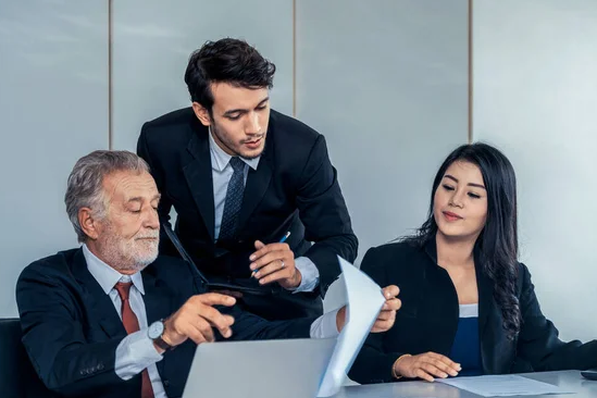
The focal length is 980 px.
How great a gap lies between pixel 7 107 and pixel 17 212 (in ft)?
1.56

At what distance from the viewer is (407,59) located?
511 cm

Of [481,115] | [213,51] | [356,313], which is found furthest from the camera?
[481,115]

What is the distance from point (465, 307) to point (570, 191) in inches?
96.0

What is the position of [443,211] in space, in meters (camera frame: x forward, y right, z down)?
(3.27, 0.48, 0.04)

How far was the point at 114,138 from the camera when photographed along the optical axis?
4535 millimetres

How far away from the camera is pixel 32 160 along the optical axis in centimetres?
440

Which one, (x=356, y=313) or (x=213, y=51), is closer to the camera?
(x=356, y=313)

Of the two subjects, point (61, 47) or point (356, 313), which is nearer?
point (356, 313)

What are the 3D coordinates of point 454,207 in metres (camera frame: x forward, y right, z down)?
(3.26, 0.52, 0.03)

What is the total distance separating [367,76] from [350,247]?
186 cm

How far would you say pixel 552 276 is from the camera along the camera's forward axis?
539cm

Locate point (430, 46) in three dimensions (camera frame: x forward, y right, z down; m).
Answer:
(5.15, 0.69, -0.80)

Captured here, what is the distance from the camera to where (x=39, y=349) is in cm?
235

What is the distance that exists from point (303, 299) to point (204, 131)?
668mm

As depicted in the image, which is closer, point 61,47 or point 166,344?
point 166,344

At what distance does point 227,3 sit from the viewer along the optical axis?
470 centimetres

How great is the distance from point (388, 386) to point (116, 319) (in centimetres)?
74

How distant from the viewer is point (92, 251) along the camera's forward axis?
8.97 ft

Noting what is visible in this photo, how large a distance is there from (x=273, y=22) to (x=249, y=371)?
3.15 metres

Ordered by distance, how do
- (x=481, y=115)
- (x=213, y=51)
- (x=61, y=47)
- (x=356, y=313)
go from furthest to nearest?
(x=481, y=115)
(x=61, y=47)
(x=213, y=51)
(x=356, y=313)

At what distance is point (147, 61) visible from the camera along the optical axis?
4.58 metres

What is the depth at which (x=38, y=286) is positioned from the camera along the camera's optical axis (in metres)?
2.54
